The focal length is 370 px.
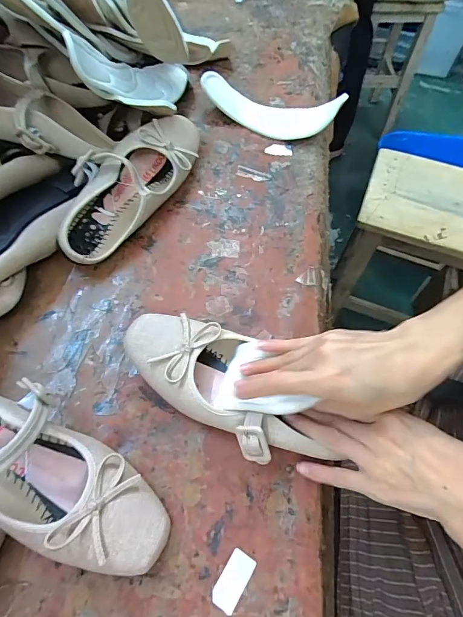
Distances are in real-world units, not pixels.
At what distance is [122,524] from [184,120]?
47.1cm

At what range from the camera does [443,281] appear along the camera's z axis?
1.067 m

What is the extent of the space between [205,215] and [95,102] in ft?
0.711

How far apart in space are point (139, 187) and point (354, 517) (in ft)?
1.404

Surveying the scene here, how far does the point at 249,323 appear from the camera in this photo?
40.6 centimetres

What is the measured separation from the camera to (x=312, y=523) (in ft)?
1.034

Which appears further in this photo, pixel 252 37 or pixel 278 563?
pixel 252 37

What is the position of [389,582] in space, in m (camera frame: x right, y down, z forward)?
(0.147, 0.255, 0.344)

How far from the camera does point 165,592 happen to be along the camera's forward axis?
0.957ft

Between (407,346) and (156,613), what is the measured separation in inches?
11.21

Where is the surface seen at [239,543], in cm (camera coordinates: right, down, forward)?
(0.7, 19.7, 30.9)

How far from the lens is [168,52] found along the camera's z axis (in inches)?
19.75

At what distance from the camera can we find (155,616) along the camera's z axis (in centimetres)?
28.5

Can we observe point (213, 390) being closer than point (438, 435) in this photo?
No

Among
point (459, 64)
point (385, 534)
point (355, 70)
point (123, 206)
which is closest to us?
point (385, 534)

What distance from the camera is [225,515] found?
31.8 centimetres

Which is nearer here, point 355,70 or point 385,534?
point 385,534

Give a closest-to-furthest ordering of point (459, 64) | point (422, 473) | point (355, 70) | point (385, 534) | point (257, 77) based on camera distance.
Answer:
point (422, 473)
point (385, 534)
point (257, 77)
point (355, 70)
point (459, 64)

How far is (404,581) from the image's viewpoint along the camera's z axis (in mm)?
339

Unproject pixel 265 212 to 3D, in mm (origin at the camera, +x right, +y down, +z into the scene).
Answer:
(44, -127, 486)

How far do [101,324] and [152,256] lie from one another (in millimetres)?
101

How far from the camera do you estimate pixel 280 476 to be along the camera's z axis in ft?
1.092

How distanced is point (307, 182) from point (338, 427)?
33.5cm
